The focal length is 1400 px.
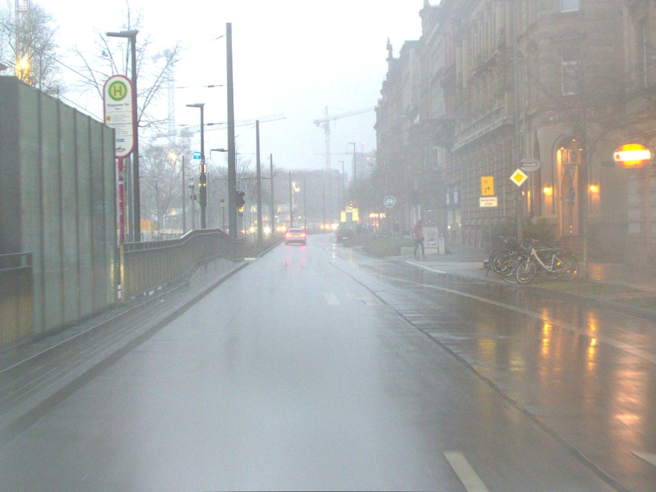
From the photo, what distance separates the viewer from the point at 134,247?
21129 millimetres

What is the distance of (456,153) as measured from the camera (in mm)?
45959

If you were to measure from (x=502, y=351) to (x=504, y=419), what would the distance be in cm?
218

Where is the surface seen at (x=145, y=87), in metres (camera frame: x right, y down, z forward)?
(-3.04, -2.64, 23.40)

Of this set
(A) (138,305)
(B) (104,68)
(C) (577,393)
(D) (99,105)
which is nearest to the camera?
(A) (138,305)

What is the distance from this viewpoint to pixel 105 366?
45.2 ft

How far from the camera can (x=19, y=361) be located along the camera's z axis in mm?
12895

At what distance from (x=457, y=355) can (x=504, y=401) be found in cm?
285

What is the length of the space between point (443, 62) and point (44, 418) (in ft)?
115

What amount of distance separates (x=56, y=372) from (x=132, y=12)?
14.5 meters

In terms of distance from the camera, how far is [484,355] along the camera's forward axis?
45672 millimetres

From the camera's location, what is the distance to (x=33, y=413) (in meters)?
10.5

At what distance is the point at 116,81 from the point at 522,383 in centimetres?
2394

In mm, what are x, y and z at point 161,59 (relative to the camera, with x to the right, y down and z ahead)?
(-3153, -3504, 26550)

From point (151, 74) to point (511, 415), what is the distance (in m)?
23.2

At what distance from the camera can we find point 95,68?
26.3 metres

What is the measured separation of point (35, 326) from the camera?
13.3m

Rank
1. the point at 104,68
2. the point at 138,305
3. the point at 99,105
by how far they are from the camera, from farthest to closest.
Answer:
1. the point at 104,68
2. the point at 99,105
3. the point at 138,305

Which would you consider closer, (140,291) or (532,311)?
(140,291)

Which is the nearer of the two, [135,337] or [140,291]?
[135,337]

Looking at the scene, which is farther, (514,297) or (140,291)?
(514,297)

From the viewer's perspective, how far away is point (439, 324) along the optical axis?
46200 mm

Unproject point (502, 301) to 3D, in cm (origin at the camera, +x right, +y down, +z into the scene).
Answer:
(549, 174, 4425)
